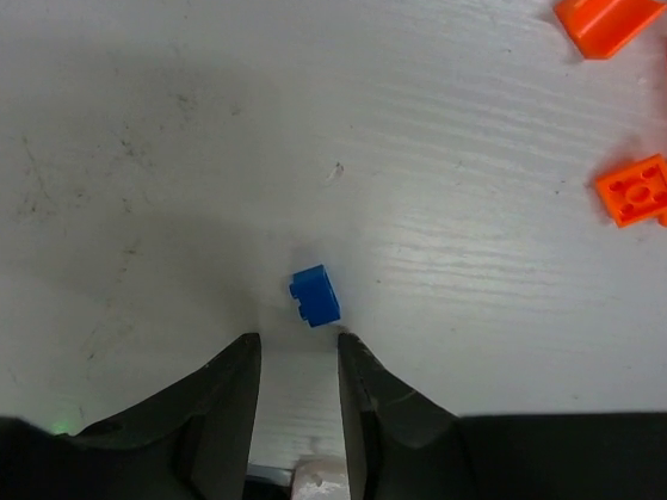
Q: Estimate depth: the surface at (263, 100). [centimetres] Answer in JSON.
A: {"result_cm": 11.9}
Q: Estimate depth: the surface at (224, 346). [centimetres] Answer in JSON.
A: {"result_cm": 10.5}
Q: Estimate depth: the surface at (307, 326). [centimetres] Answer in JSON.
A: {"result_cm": 15.0}
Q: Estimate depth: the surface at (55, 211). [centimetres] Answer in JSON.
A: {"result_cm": 12.9}
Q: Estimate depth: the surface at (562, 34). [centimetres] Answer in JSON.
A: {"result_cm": 11.6}
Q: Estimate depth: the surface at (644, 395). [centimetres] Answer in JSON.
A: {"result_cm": 17.1}
